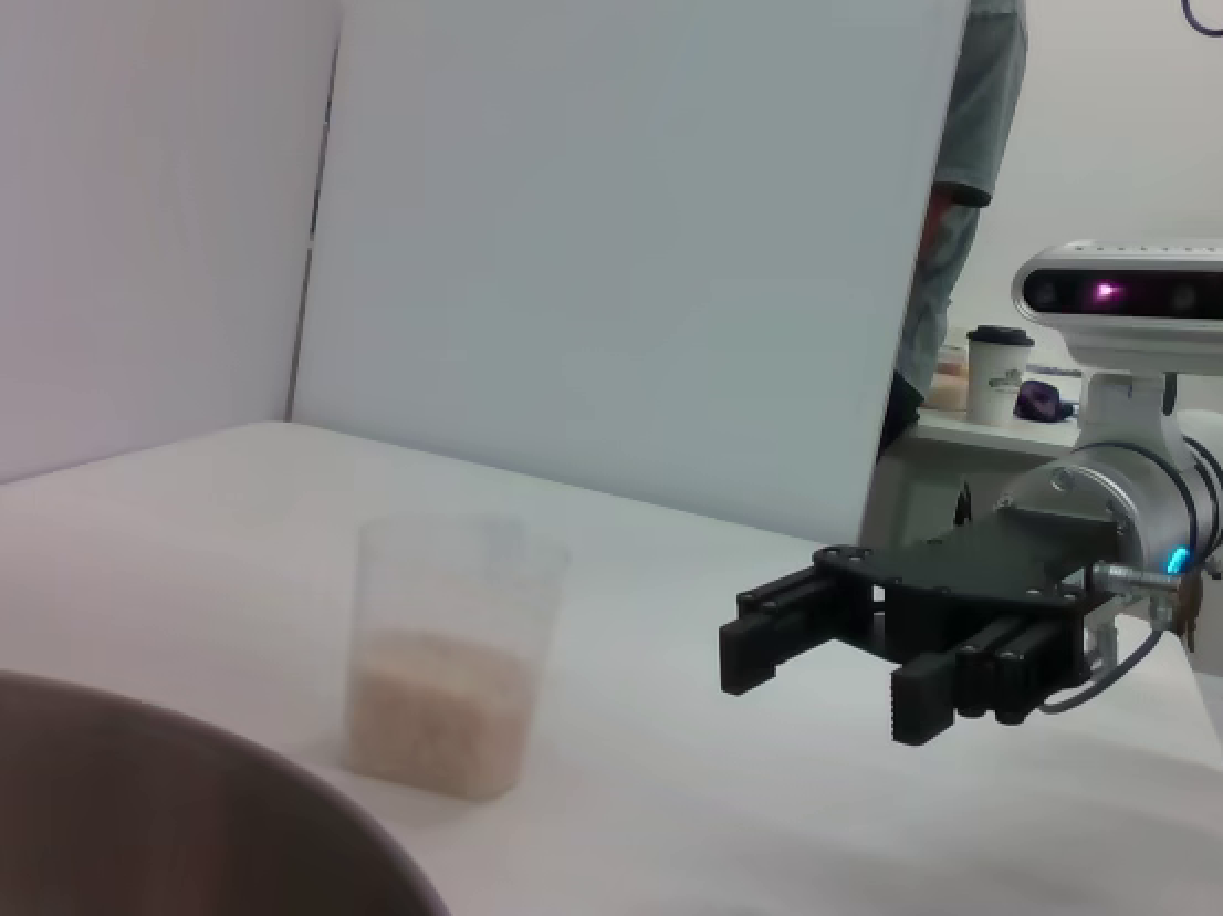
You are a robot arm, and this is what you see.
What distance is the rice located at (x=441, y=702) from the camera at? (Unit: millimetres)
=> 427 millimetres or so.
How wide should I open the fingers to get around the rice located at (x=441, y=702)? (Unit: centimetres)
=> Probably around 5.8 centimetres.
